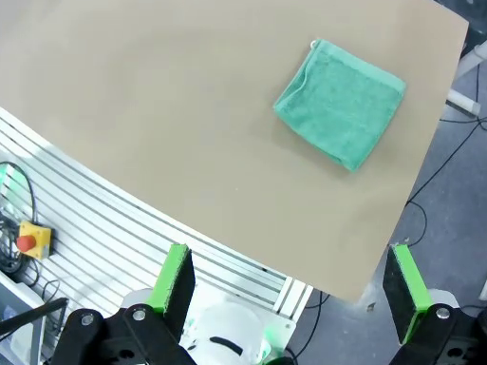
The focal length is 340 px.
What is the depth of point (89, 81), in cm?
58.3
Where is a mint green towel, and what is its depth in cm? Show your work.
Location: (340, 103)
Endpoints: (296, 75), (384, 130)
Apparent span = √((384 - 296)² + (130 - 75)²) = 104 px
Physical span ≈ 17.2 cm
Depth = focal length × physical span / apparent span = 340 × 17.2 / 104 = 56.2 cm
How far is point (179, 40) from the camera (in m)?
0.595
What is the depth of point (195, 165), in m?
0.569
